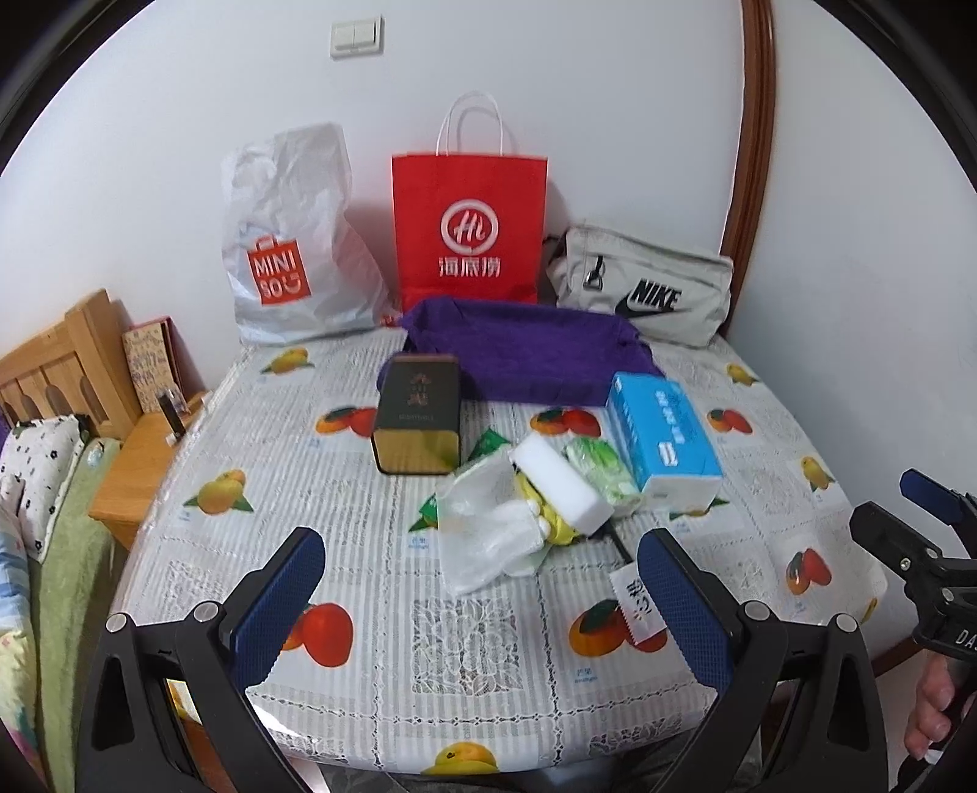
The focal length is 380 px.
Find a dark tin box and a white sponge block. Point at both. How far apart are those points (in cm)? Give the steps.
Dark tin box: pixel (417, 421), depth ≈ 32.7 cm
White sponge block: pixel (559, 482), depth ≈ 26.3 cm
Offset in the image plane ≈ 12.0 cm
Depth offset = 32.7 − 26.3 = 6.4 cm
Straight-line distance = √(offset in the image plane² + depth offset²) = √(12.0² + 6.4²) = 13.6 cm
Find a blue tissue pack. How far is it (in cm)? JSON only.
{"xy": [663, 440], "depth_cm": 33.0}
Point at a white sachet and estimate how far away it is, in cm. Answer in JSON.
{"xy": [631, 601], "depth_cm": 25.6}
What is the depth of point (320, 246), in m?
0.421
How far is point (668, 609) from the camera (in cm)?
8.3
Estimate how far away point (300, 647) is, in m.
0.223
